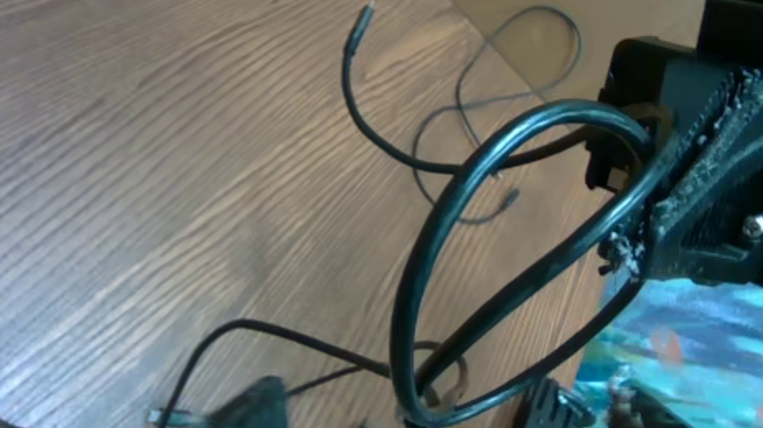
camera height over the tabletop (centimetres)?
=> The camera is 44.5 cm above the tabletop.
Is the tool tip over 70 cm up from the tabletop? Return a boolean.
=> false
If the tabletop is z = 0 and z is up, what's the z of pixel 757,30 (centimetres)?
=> Pixel 757,30 is 40.3 cm above the tabletop.
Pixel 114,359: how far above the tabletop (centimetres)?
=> Pixel 114,359 is 0.0 cm above the tabletop.
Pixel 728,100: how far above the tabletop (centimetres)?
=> Relative to the tabletop, the height of pixel 728,100 is 39.5 cm.
